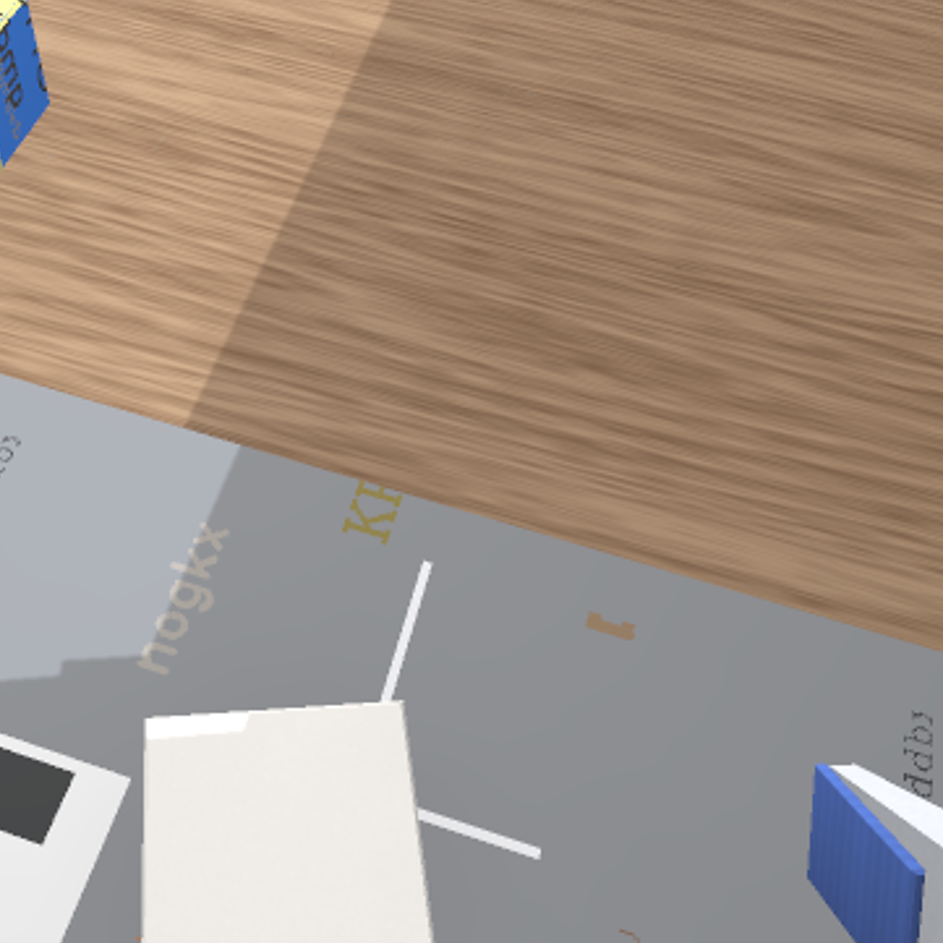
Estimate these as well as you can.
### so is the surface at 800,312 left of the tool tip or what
no

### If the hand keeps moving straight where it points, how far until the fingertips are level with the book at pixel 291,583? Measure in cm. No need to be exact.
4cm forward.

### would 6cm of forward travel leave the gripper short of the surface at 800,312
yes

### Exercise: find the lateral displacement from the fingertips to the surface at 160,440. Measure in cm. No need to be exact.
Looks like 3cm left.

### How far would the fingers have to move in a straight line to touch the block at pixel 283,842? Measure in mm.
9mm from the fingertips.

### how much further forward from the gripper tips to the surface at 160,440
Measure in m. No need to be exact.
About 0.06m, forward only.

